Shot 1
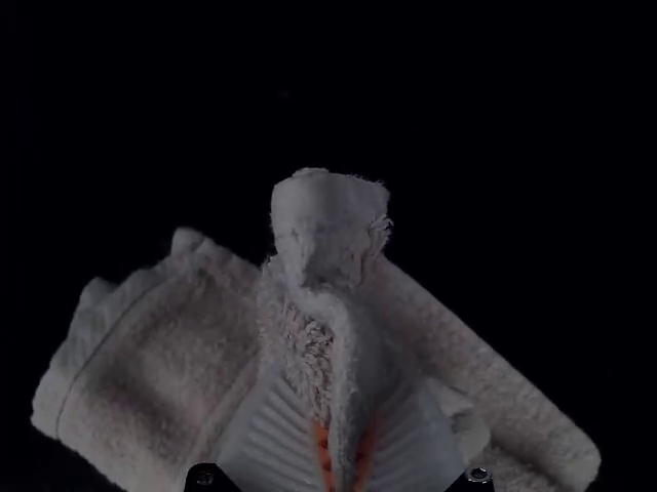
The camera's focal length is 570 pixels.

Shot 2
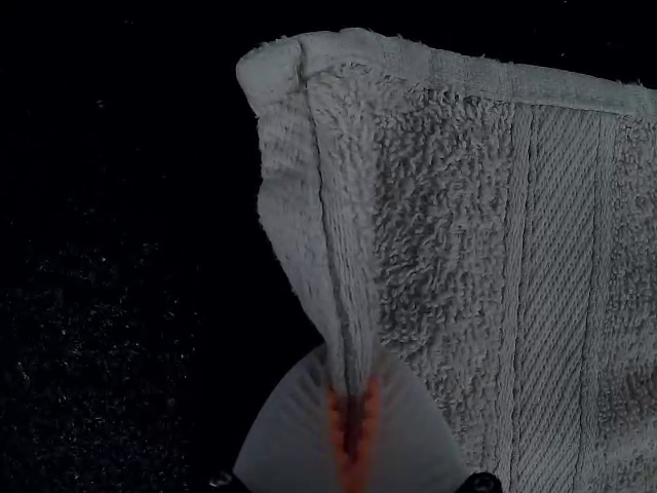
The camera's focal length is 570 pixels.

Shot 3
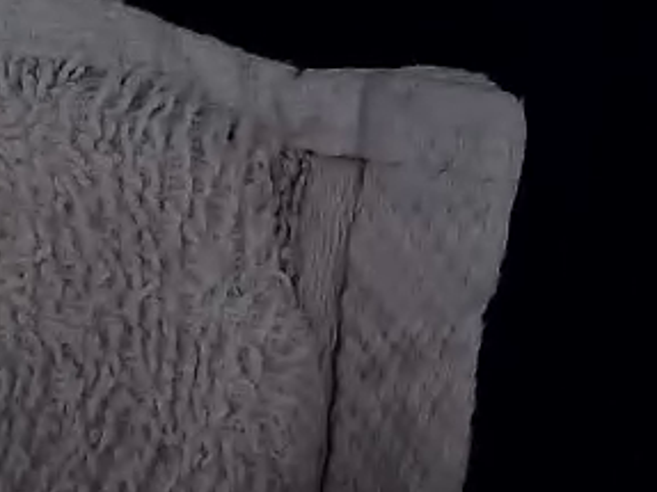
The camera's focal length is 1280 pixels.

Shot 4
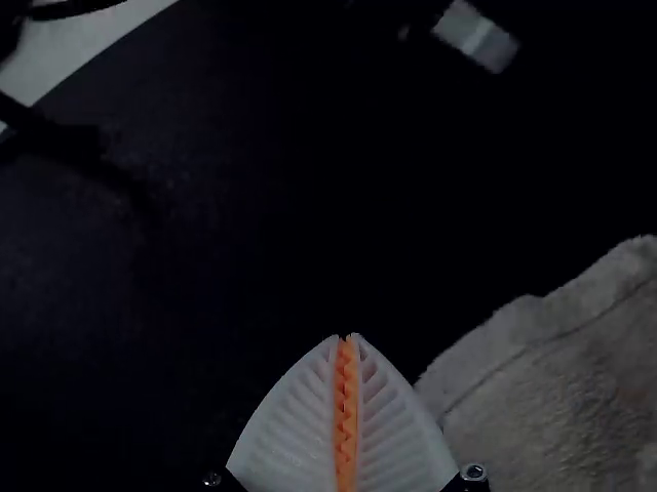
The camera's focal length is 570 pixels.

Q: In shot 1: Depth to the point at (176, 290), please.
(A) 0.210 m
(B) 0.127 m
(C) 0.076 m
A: (A)
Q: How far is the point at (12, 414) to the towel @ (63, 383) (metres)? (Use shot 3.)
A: 0.007 m
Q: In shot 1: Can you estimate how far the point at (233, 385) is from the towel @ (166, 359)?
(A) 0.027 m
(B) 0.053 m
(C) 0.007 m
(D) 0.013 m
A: (A)
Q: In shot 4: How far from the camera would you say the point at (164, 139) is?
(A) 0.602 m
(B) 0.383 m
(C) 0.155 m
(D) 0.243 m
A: (D)
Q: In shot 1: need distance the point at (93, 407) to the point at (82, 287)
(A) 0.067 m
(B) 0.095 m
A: (A)
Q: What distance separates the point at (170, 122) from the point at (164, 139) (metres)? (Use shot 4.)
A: 0.009 m
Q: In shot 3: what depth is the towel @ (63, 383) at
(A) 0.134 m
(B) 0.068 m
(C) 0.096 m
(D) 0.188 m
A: (A)
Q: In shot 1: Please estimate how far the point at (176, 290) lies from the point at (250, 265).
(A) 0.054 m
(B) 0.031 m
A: (B)
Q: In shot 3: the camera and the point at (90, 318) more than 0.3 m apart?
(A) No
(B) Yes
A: (A)
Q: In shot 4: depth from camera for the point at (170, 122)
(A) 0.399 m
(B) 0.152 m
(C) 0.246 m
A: (C)
